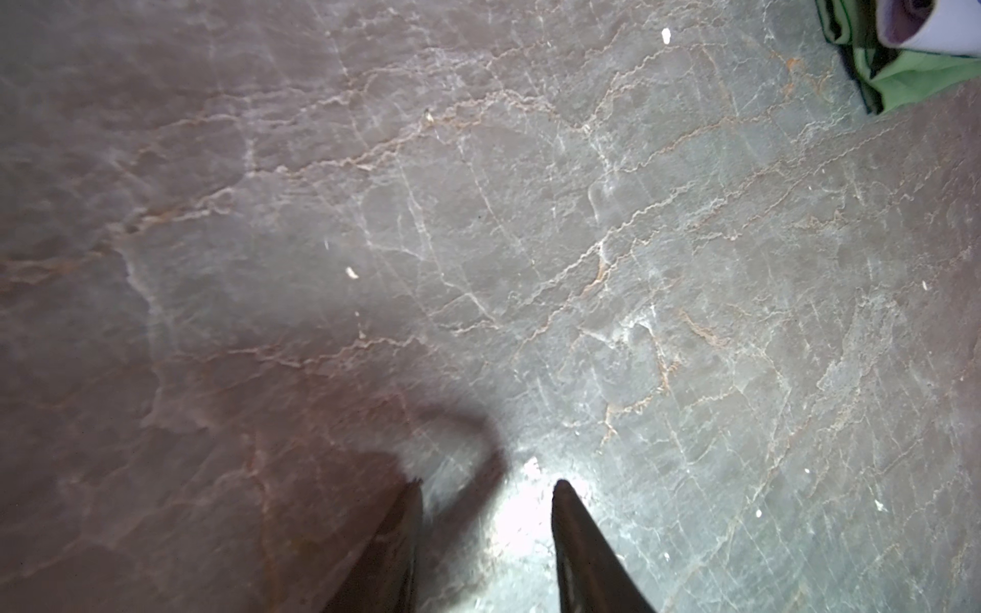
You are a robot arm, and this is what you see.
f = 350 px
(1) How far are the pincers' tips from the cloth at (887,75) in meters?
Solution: 0.315
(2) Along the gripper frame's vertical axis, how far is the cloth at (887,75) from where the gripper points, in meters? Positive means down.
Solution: -0.109
